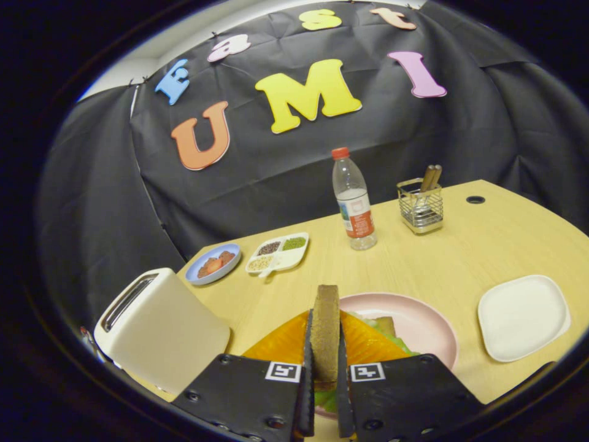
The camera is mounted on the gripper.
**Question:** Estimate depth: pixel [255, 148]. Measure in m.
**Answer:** about 0.737 m

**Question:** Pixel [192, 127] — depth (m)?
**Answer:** about 0.734 m

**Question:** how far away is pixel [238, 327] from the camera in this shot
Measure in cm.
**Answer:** about 29.2 cm

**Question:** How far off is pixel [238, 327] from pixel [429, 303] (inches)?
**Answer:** about 12.1 in

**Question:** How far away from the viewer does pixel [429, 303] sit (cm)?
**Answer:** about 19.2 cm

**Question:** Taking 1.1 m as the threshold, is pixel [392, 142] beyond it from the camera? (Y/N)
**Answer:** N

